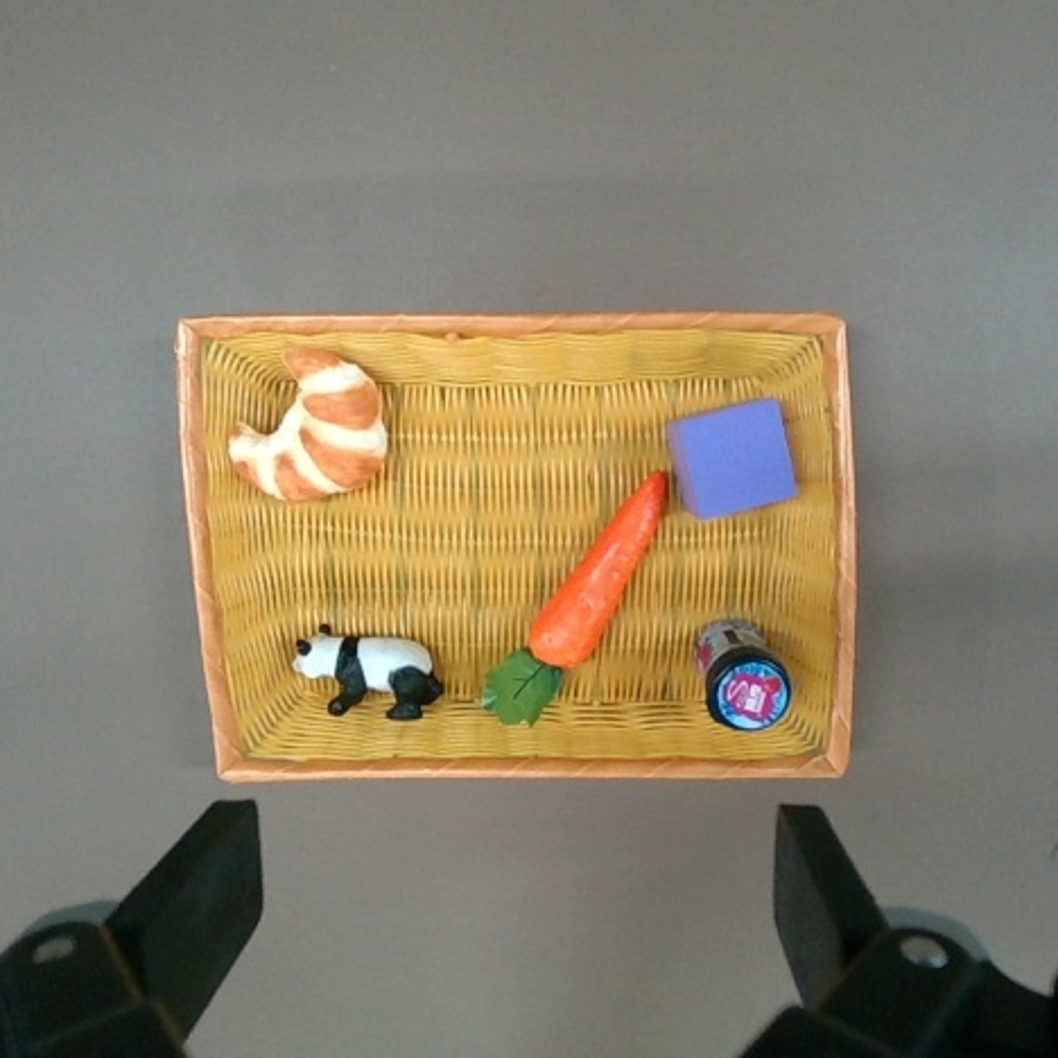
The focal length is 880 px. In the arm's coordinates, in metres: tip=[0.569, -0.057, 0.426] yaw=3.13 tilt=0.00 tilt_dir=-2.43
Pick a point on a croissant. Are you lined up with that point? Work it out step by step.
Croissant: pixel (326, 448)
Spot straight below the gripper: (556, 564)
Offset right in the image ≈ -0.137 m
Offset up in the image ≈ 0.079 m
Image right, in the arm's axes = (cos(yaw), sin(yaw)) = (cos(3.13), sin(3.13)) = (-1.000, 0.012)
Image up, in the arm's axes = (-sin(yaw), cos(yaw)) = (-0.012, -1.000)
Move = offset right × image right + offset up × image up = -0.137 × (-1.000, 0.012) + 0.079 × (-0.012, -1.000) = (0.136, -0.081) m
Target = tip + move = (0.569, -0.057) + (0.136, -0.081) = (0.705, -0.138) m
Length of the move = √(0.136² + (-0.081)²) = 0.158 m
Lined up (within 0.02 m)? 0.158 ≥ 0.02, so no
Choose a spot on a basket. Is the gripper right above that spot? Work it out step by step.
Basket: pixel (527, 419)
Spot straight below the gripper: (556, 564)
Offset right in the image ≈ -0.017 m
Offset up in the image ≈ 0.097 m
Image right, in the arm's axes = (cos(yaw), sin(yaw)) = (cos(3.13), sin(3.13)) = (-1.000, 0.012)
Image up, in the arm's axes = (-sin(yaw), cos(yaw)) = (-0.012, -1.000)
Move = offset right × image right + offset up × image up = -0.017 × (-1.000, 0.012) + 0.097 × (-0.012, -1.000) = (0.016, -0.097) m
Target = tip + move = (0.569, -0.057) + (0.016, -0.097) = (0.585, -0.154) m
Length of the move = √(0.016² + (-0.097)²) = 0.098 m
Lined up (within 0.02 m)? 0.098 ≥ 0.02, so no
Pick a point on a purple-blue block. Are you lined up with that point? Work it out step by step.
Purple-blue block: pixel (729, 453)
Spot straight below the gripper: (556, 564)
Offset right in the image ≈ 0.104 m
Offset up in the image ≈ 0.073 m
Image right, in the arm's axes = (cos(yaw), sin(yaw)) = (cos(3.13), sin(3.13)) = (-1.000, 0.012)
Image up, in the arm's axes = (-sin(yaw), cos(yaw)) = (-0.012, -1.000)
Move = offset right × image right + offset up × image up = 0.104 × (-1.000, 0.012) + 0.073 × (-0.012, -1.000) = (-0.105, -0.072) m
Target = tip + move = (0.569, -0.057) + (-0.105, -0.072) = (0.464, -0.129) m
Length of the move = √((-0.105)² + (-0.072)²) = 0.127 m
Lined up (within 0.02 m)? 0.127 ≥ 0.02, so no
